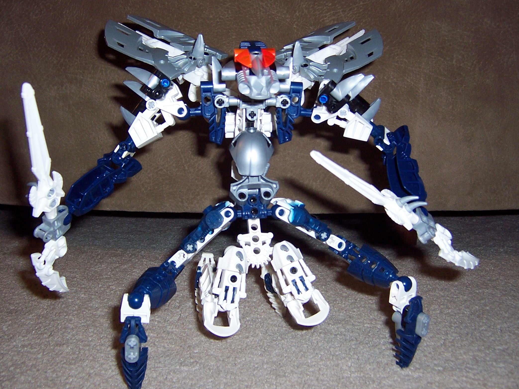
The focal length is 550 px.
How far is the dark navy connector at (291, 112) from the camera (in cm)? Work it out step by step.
Edge pixels: (301, 82), (280, 143)
Real size: about 4.1 cm
Size in pixels = sqrt((301 - 280)^2 + (143 - 82)^2) = 65 px
Depth = focal length * real size / size in pixels = 550 * 4.1 / 65 = 34.7 cm
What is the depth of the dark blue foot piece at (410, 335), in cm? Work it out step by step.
Edge pixels: (422, 298), (398, 365)
Real size: about 4.6 cm
Size in pixels = sqrt((422 - 398)^2 + (365 - 298)^2) = 71 px
Depth = focal length * real size / size in pixels = 550 * 4.6 / 71 = 35.6 cm
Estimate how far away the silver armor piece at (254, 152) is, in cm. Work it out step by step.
Edge pixels: (251, 128), (251, 176)
Real size: about 3.0 cm
Size in pixels = 176 - 128 = 48 px
Depth = focal length * real size / size in pixels = 550 * 3.0 / 48 = 34.4 cm
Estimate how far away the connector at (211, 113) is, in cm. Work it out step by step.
Edge pixels: (211, 81), (213, 142)
Real size: about 3.8 cm
Size in pixels = sqrt((213 - 211)^2 + (142 - 81)^2) = 61 px
Depth = focal length * real size / size in pixels = 550 * 3.8 / 61 = 34.3 cm
